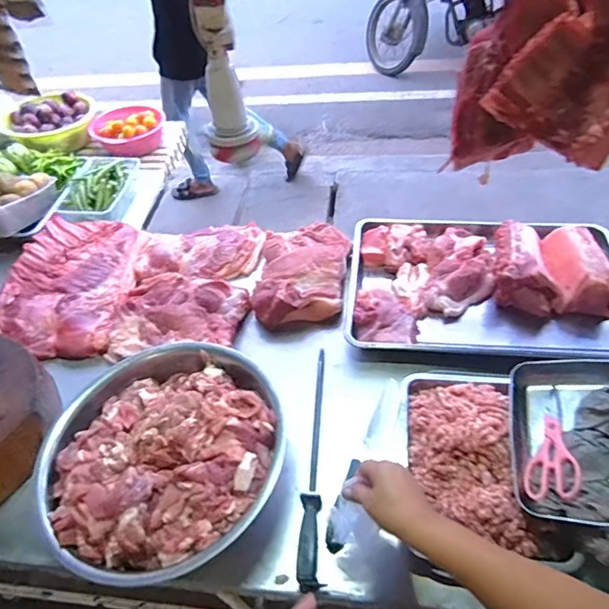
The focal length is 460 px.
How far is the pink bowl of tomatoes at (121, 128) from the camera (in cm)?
151.0
